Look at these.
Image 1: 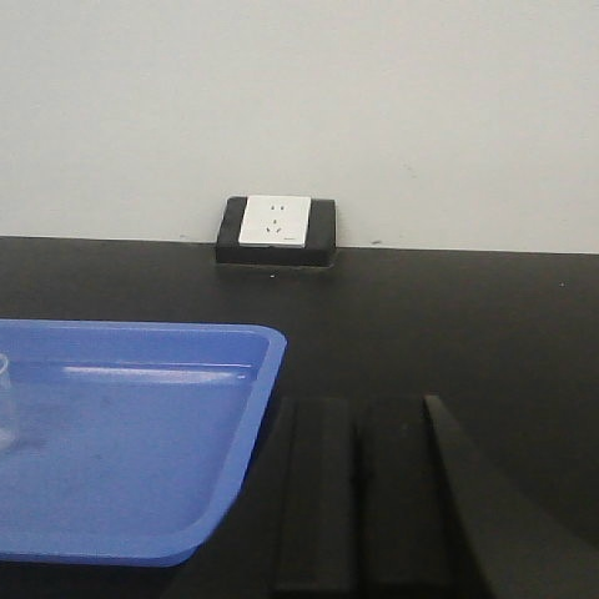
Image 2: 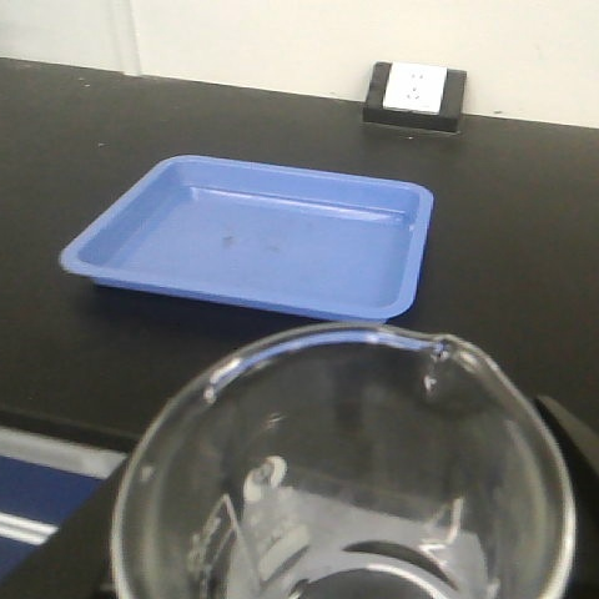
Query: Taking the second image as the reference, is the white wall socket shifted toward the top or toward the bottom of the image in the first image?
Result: Toward the bottom
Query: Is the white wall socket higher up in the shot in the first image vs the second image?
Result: No
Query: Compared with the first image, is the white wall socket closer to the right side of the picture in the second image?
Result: Yes
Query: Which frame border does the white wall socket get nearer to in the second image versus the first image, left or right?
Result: Right
